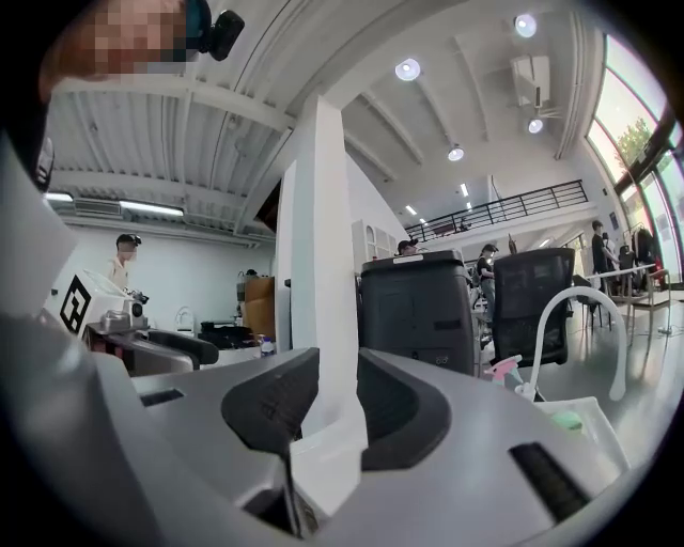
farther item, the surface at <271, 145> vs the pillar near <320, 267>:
the surface at <271, 145>
